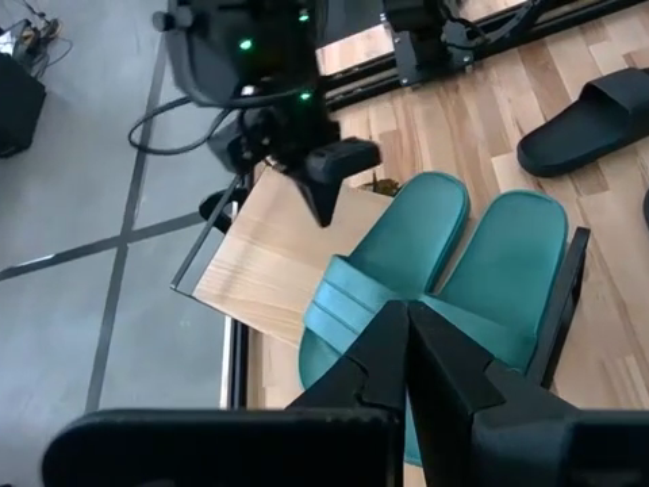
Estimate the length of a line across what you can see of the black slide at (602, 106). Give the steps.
Real size ≈ 9.6 cm
Endpoints: (591, 81), (622, 147)
Size in the image = √((622 - 591)² + (147 - 81)²) = 73 px
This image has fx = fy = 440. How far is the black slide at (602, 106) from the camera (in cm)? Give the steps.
Depth = focal length · real size / size in the image = 440 · 9.6 / 73 = 57.9 cm
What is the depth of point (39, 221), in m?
2.509
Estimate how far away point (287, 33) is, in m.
0.326
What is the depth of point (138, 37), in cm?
308.2
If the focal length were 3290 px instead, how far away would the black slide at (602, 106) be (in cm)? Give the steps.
Depth = focal length · real size / size in the image = 3290 · 9.6 / 73 = 432.7 cm
